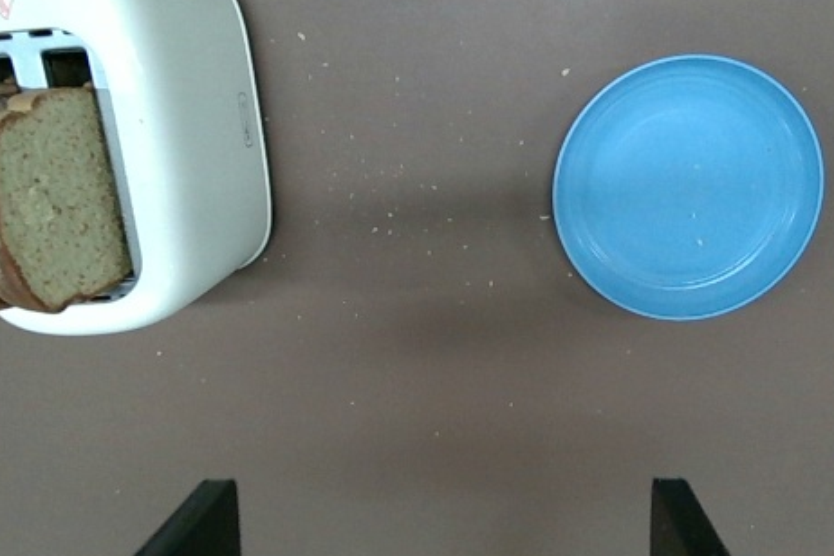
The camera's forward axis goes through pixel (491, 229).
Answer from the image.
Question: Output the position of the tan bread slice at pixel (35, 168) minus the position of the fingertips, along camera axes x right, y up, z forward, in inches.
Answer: (-8.3, 3.6, 6.7)

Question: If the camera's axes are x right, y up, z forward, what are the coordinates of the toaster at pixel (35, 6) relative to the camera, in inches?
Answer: (-9.3, 4.5, 14.1)

